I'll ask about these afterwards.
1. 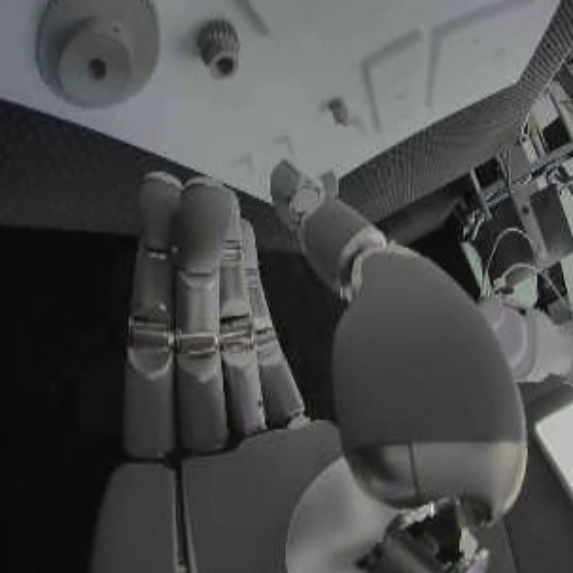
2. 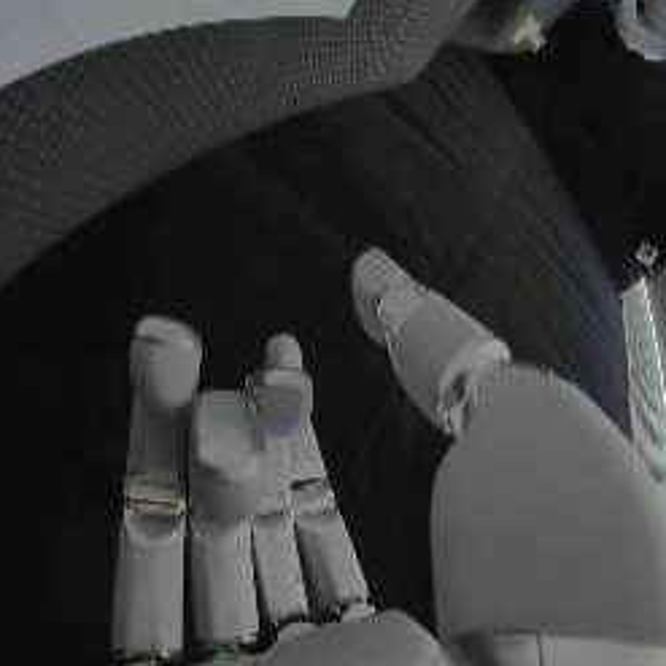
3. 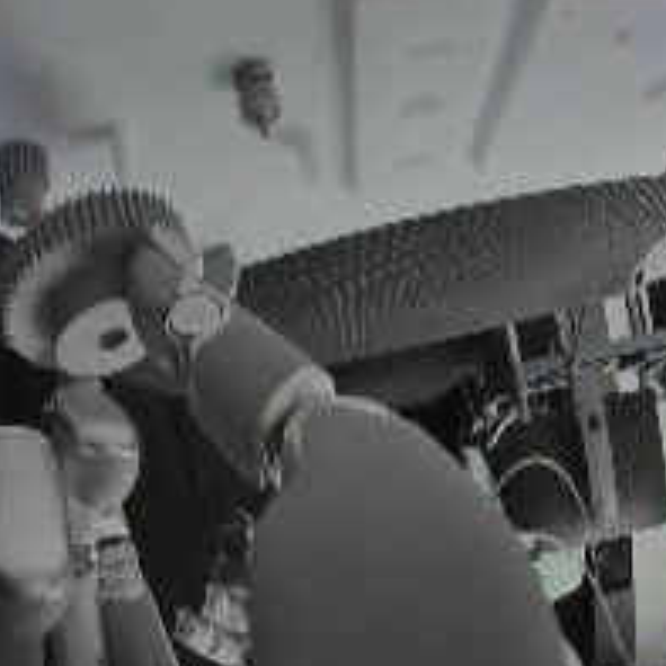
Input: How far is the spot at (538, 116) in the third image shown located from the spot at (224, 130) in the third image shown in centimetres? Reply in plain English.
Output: The spot at (538, 116) in the third image shown and the spot at (224, 130) in the third image shown sit about 14.5 cm from each other.
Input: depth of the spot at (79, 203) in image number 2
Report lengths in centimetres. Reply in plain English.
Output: The depth of the spot at (79, 203) in image number 2 is 23.1 cm.
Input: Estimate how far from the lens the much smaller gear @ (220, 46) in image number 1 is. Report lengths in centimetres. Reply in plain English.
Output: The much smaller gear @ (220, 46) in image number 1 appears at a camera distance of 10.2 cm.
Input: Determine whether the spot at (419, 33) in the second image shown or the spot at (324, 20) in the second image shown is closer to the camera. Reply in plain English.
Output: Checking the spot at (419, 33) in the second image shown against the spot at (324, 20) in the second image shown, the one with less depth is the spot at (324, 20) in the second image shown.
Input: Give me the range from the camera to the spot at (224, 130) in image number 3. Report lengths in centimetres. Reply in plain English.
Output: The depth of the spot at (224, 130) in image number 3 is 17.2 cm.
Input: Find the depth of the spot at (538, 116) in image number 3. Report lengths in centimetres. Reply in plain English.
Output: The spot at (538, 116) in image number 3 sits 20.9 cm from the camera.
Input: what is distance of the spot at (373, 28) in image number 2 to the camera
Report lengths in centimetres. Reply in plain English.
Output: The spot at (373, 28) in image number 2 has a depth from the camera of 40.7 cm.
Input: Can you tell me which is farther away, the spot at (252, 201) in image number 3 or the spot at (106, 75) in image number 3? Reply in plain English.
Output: Between the spot at (252, 201) in image number 3 and the spot at (106, 75) in image number 3, the more distant from the lens is the spot at (252, 201) in image number 3.
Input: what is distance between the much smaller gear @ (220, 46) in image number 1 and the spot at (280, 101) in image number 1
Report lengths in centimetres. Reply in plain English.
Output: The estimated distance from the spot at (280, 101) in image number 1 to the much smaller gear @ (220, 46) in image number 1 is 8.3 cm.
